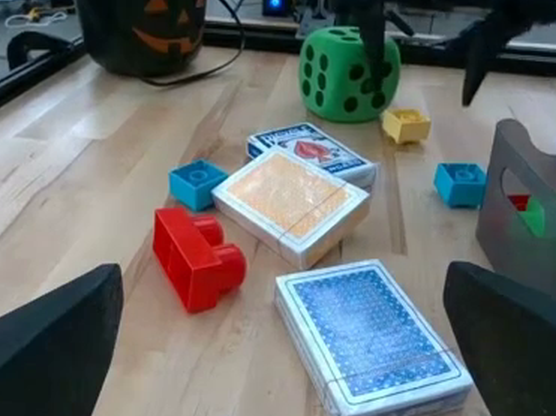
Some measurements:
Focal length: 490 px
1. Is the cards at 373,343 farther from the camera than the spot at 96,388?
yes
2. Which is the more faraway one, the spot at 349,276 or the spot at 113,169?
the spot at 113,169
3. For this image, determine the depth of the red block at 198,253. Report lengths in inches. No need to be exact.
11 in
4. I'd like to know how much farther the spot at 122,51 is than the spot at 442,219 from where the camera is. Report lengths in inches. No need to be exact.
7 in
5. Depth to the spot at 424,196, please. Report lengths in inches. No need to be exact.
16 in
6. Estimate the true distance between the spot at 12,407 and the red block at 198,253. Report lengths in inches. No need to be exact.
8 in
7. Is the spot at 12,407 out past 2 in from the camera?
yes
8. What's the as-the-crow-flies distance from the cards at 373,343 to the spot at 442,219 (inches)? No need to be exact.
6 in
